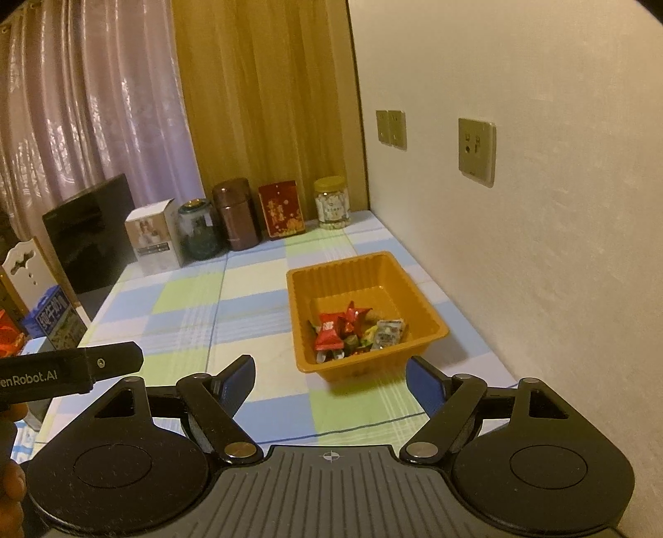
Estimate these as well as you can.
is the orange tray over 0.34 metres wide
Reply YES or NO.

NO

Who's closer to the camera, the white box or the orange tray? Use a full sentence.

Of the orange tray and the white box, the one nearer the lens is the orange tray.

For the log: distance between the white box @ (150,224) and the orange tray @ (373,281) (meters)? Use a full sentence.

The vector from the white box @ (150,224) to the orange tray @ (373,281) has a length of 0.622 metres.

